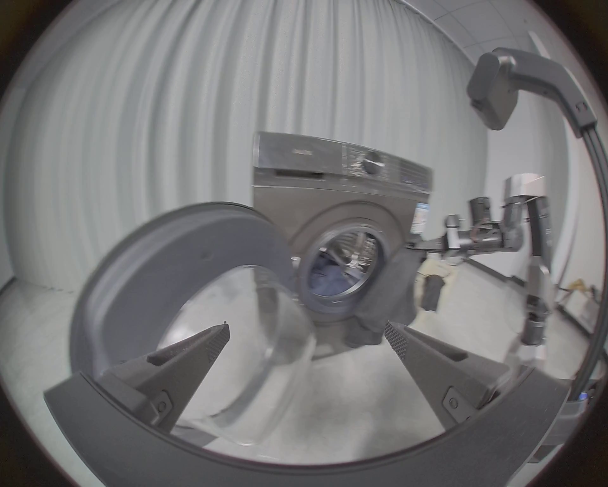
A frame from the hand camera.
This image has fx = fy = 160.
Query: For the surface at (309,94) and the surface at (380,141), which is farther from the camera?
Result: The surface at (380,141)
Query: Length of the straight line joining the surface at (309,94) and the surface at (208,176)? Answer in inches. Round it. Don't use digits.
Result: Twenty-eight inches
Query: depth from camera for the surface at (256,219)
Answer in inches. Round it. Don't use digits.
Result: Nine inches
